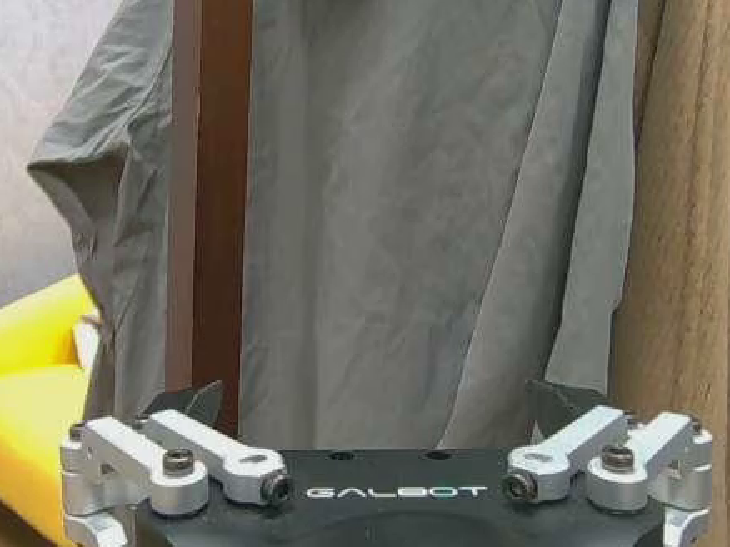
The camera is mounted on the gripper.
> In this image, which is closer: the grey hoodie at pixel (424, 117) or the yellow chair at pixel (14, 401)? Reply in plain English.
The grey hoodie is closer.
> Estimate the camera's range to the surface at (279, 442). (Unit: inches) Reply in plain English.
Estimated at 17.5 inches.
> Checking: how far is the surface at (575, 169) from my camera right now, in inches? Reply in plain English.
Roughly 12.0 inches.
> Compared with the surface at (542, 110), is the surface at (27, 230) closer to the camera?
no
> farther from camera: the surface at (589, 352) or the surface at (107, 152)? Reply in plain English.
The surface at (107, 152).
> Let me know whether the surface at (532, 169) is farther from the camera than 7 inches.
yes
